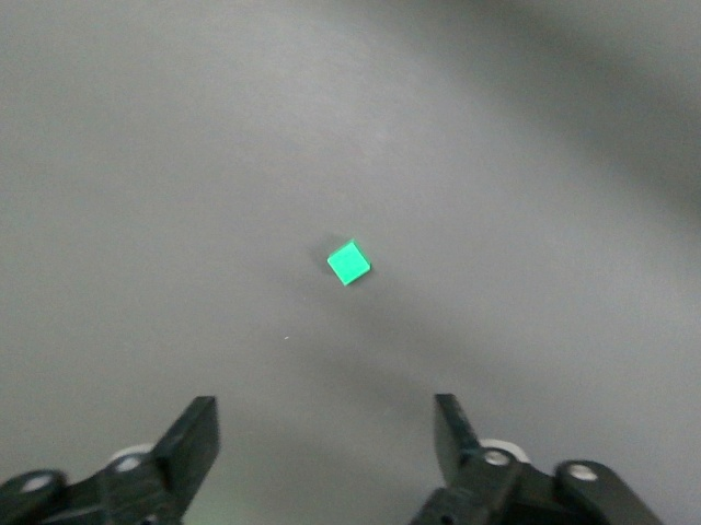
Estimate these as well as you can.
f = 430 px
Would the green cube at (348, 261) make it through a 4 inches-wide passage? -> Yes
